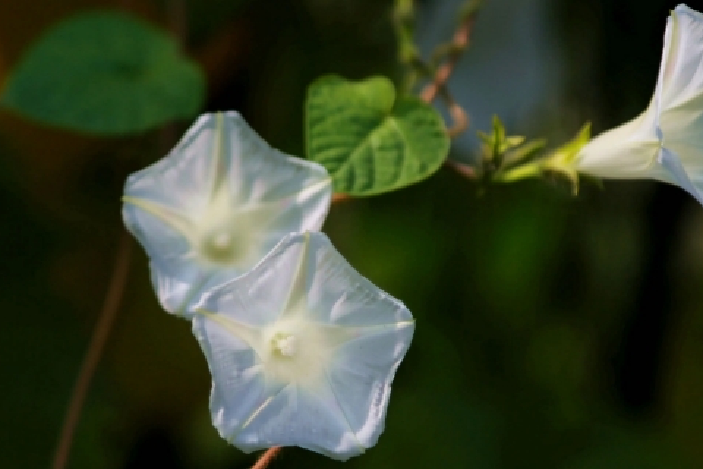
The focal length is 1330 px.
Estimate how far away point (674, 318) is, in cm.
22.9
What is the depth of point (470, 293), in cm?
23.1
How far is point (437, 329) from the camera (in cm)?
22.5
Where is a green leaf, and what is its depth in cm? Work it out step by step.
Position in the image: (104, 76)
Edges: (10, 76), (204, 78)
Apparent size = √((204 − 10)² + (78 − 76)²) = 194 px
Real size ≈ 2.5 cm
Depth = focal length × real size ÷ apparent size = 1330 × 2.5 ÷ 194 = 17.1 cm
